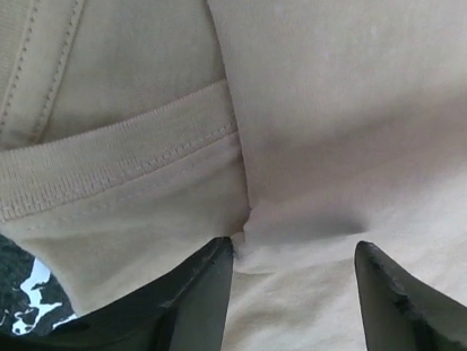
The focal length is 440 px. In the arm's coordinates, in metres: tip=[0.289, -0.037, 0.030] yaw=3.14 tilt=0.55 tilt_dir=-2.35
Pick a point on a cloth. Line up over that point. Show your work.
Cloth: pixel (303, 90)
Going straight down, the gripper lands at: (293, 252)
Error right in the image ≈ 0.010 m
Error up in the image ≈ 0.051 m
Image right, in the arm's axes = (cos(yaw), sin(yaw)) = (cos(3.14), sin(3.14)) = (-1.000, 0.002)
Image up, in the arm's axes = (-sin(yaw), cos(yaw)) = (-0.002, -1.000)
Move = error right · image right + error up · image up = 0.010 · (-1.000, 0.002) + 0.051 · (-0.002, -1.000) = (-0.010, -0.051) m
Target = tip + move = (0.289, -0.037) + (-0.010, -0.051) = (0.279, -0.088) m
Distance to move = √((-0.010)² + (-0.051)²) = 0.052 m
Lined up already (within 0.02 m)? 0.052 ≥ 0.02, so no
